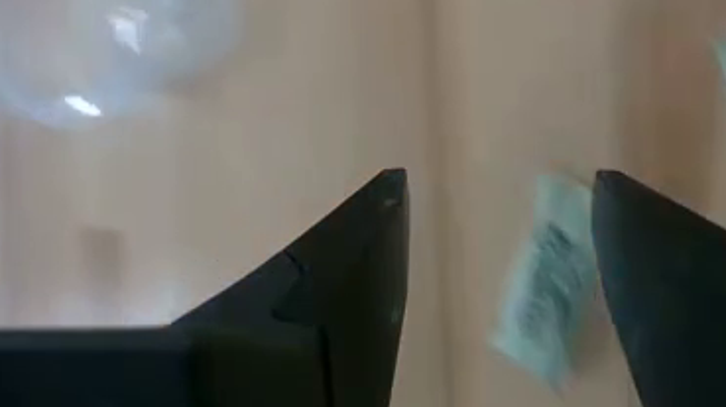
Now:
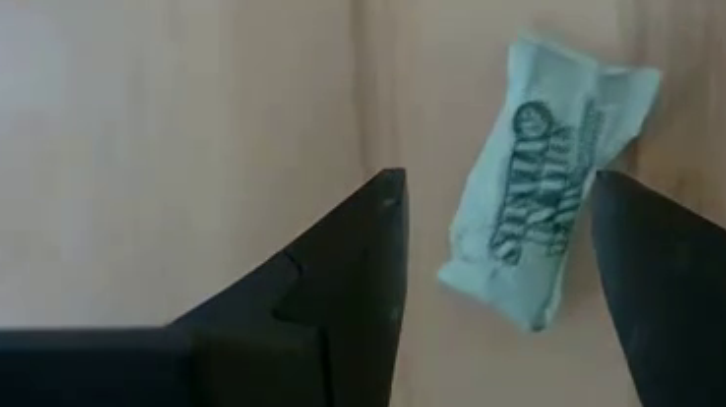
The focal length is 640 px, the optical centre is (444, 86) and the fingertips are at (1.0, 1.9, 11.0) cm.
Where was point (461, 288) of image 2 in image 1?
[501, 350]
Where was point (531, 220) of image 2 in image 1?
[547, 307]
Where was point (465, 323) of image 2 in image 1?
[506, 375]
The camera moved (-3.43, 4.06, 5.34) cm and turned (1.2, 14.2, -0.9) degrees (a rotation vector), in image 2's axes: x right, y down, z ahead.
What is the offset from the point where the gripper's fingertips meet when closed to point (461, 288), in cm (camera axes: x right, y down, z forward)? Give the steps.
Match in image 1: (501, 350)
Lens distortion: small
Without the rotation = (501, 350) rotated by (-1.2, -14.2, 0.9) degrees = (337, 368)
Shift in x = 337 − 461 = -124 px
Pixels from centre = 337 − 444 = -107 px
Depth = (focal length × move right − pixels from centre × move ahead) ÷ shift = (640 × (-3.43) − (-107) × 5.34) ÷ (-124) = (-2195.2 − (-571.38)) ÷ (-124) = -1623.82 ÷ (-124) = 13.1 cm
Right of the camera = (x − centre x) × depth ÷ focal length = (461 − 444) × 13.1 ÷ 640 = 0.3 cm
Down from the camera = (y − centre y) × depth ÷ focal length = (288 − 86) × 13.1 ÷ 640 = 4.1 cm
Offset = (right, down, depth) − fingertips = (0.3, 4.1, 13.1) − (1.0, 1.9, 11.0) = (-0.7, 2.2, 2.1) cm
Is that point where the fingertips would close? no
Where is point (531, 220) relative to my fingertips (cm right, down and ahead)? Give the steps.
Match in image 1: (547, 307)
Lens distortion: small
Without the rotation = (547, 307) rotated by (-1.2, -14.2, 0.9) degrees = (384, 321)
Shift in x = 384 − 531 = -147 px
Pixels from centre = 384 − 444 = -60 px
Depth = (focal length × move right − pixels from centre × move ahead) ÷ shift = (640 × (-3.43) − (-60) × 5.34) ÷ (-147) = (-2195.2 − (-320.4)) ÷ (-147) = -1874.8 ÷ (-147) = 12.8 cm
Right of the camera = (x − centre x) × depth ÷ focal length = (531 − 444) × 12.8 ÷ 640 = 1.7 cm
Down from the camera = (y − centre y) × depth ÷ focal length = (220 − 86) × 12.8 ÷ 640 = 2.7 cm
Offset = (right, down, depth) − fingertips = (1.7, 2.7, 12.8) − (1.0, 1.9, 11.0) = (0.7, 0.8, 1.8) cm
Is that point where the fingertips would close? maybe
